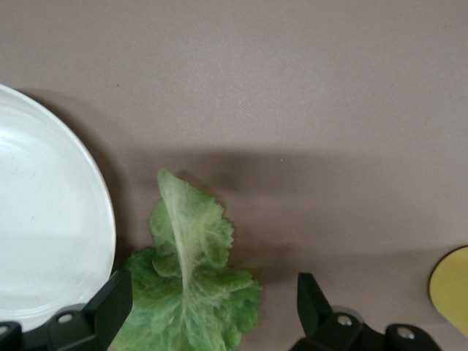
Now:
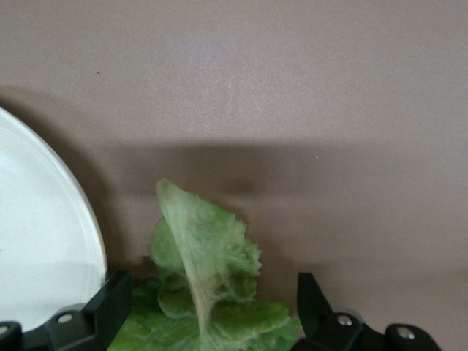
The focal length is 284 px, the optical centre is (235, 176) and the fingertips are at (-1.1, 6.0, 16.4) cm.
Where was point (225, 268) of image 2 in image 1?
[205, 240]
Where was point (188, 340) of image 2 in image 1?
[173, 294]
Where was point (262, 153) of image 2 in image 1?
[239, 154]
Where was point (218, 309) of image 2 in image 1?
[198, 272]
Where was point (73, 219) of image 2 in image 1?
[91, 197]
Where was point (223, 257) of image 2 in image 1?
[204, 231]
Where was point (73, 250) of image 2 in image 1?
[88, 220]
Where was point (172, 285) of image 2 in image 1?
[164, 251]
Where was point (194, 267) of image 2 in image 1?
[181, 235]
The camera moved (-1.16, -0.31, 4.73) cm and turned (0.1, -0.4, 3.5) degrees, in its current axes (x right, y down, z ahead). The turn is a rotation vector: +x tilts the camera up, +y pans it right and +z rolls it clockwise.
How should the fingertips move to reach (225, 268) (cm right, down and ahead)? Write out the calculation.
Same point in image 1: (205, 240)
Lens distortion: small
With the camera's turn undone = (205, 240) rotated by (-0.1, 0.4, -3.5) degrees = (211, 242)
Shift in y = 242 − 268 = -26 px
Pixels from centre = 242 − 176 = 66 px
Depth = (focal length × move down − pixels from centre × move ahead) ÷ shift = (284 × (-0.31) − 66 × 4.73) ÷ (-26) = (-88.04 − 312.18) ÷ (-26) = -400.22 ÷ (-26) = 15.4 cm
Right of the camera = (x − centre x) × depth ÷ focal length = (225 − 235) × 15.4 ÷ 284 = -0.5 cm
Down from the camera = (y − centre y) × depth ÷ focal length = (268 − 176) × 15.4 ÷ 284 = 5.0 cm
From the fingertips = (right, down, depth) − fingertips = (-0.5, 5.0, 15.4) − (-1.1, 6.0, 16.4) = (0.6, -1.0, -1.0) cm
Between the fingers? maybe
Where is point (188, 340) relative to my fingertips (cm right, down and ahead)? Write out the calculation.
Same point in image 1: (173, 294)
Lens distortion: small
With the camera's turn undone = (173, 294) rotated by (-0.1, 0.4, -3.5) degrees = (182, 298)
Shift in y = 298 − 340 = -42 px
Pixels from centre = 298 − 176 = 122 px
Depth = (focal length × move down − pixels from centre × move ahead) ÷ shift = (284 × (-0.31) − 122 × 4.73) ÷ (-42) = (-88.04 − 577.06) ÷ (-42) = -665.1 ÷ (-42) = 15.8 cm
Right of the camera = (x − centre x) × depth ÷ focal length = (188 − 235) × 15.8 ÷ 284 = -2.6 cm
Down from the camera = (y − centre y) × depth ÷ focal length = (340 − 176) × 15.8 ÷ 284 = 9.1 cm
From the fingertips = (right, down, depth) − fingertips = (-2.6, 9.1, 15.8) − (-1.1, 6.0, 16.4) = (-1.5, 3.1, -0.6) cm
Between the fingers? no
